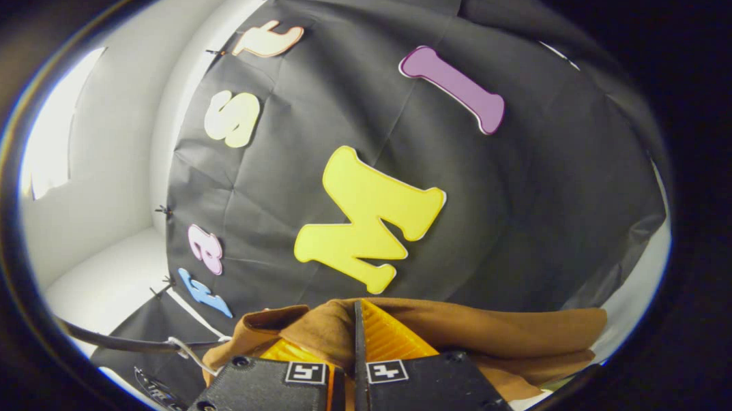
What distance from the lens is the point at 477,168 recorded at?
1.554ft

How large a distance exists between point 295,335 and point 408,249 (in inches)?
18.50

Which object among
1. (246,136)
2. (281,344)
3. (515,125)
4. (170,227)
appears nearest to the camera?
(281,344)

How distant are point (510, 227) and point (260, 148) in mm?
730

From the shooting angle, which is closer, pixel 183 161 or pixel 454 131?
pixel 454 131

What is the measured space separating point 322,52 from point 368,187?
1.535 feet

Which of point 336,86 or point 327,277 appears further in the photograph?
point 327,277

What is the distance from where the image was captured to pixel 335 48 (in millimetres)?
463

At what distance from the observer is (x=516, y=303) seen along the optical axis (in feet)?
1.70

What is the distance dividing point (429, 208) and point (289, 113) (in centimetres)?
46.1

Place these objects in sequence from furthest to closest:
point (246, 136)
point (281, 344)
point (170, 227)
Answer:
point (170, 227) → point (246, 136) → point (281, 344)

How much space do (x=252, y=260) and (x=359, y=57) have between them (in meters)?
0.77

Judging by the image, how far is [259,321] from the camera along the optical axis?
112mm

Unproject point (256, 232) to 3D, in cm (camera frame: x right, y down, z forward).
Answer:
(-33.4, 9.3, 60.8)

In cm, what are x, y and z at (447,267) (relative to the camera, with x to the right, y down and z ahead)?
(21.6, 18.1, 52.7)

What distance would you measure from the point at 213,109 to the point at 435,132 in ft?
2.41

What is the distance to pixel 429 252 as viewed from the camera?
52.7cm

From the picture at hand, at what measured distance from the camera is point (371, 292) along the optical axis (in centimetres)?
56.9

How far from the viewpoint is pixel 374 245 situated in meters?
0.54

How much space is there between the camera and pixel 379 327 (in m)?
0.10

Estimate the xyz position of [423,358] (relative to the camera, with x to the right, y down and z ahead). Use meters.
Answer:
(0.024, 0.067, 0.063)

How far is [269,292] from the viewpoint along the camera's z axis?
0.65 meters

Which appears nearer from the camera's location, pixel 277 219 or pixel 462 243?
pixel 462 243
